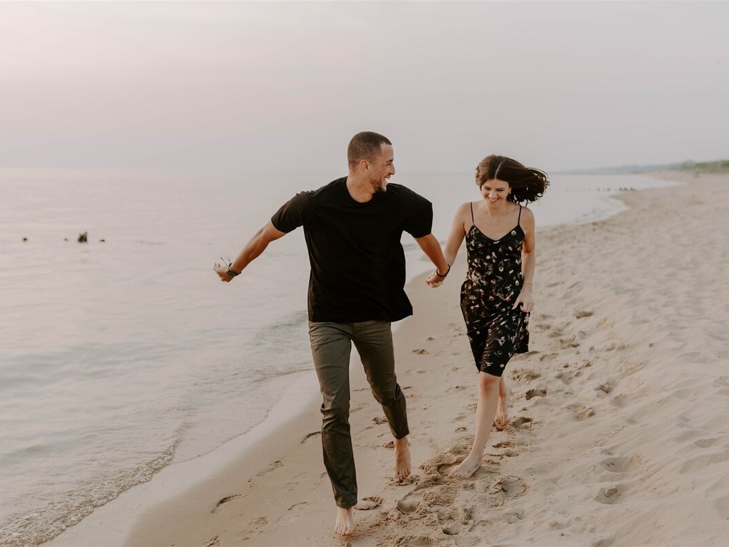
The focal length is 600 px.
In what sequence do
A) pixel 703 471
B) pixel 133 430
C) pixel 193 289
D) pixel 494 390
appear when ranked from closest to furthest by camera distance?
pixel 703 471
pixel 494 390
pixel 133 430
pixel 193 289

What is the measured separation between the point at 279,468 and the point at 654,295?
215 inches

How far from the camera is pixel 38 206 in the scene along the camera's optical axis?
151ft

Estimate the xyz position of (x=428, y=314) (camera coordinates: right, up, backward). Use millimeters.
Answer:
(1067, -682, -10022)

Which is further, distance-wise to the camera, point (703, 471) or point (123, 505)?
point (123, 505)

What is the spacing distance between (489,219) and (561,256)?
32.9 ft

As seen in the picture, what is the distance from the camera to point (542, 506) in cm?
337

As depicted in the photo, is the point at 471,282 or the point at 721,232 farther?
the point at 721,232

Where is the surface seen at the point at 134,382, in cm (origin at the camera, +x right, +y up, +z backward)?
(-280, -133, -731)

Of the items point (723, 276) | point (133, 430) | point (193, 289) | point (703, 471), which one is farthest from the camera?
point (193, 289)

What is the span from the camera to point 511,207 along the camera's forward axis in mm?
4140

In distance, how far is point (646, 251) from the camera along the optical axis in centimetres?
1200

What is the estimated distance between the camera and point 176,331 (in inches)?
382

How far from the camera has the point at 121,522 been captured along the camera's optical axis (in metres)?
4.18

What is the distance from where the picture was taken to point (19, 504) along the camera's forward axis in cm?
453

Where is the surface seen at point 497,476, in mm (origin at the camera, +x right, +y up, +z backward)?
(849, -1297, -3821)

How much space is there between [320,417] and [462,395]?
4.58 ft

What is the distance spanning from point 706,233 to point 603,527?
1383cm

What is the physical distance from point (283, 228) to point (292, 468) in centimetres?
216

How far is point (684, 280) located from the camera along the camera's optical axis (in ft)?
27.9

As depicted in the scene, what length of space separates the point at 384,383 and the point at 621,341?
3.41 meters

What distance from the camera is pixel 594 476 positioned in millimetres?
3592

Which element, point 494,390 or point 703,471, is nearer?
point 703,471
